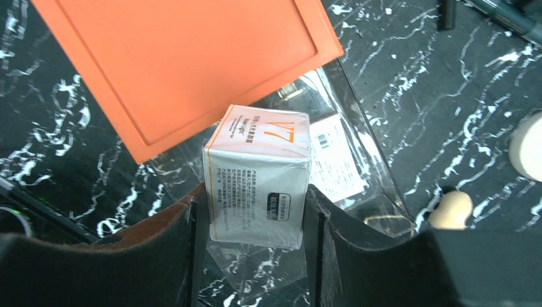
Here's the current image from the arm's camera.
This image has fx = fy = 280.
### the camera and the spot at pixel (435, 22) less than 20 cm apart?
No.

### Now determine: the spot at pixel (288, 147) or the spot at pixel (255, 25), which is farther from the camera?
The spot at pixel (255, 25) is further.

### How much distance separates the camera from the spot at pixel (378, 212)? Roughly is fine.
I'd say 36 cm.

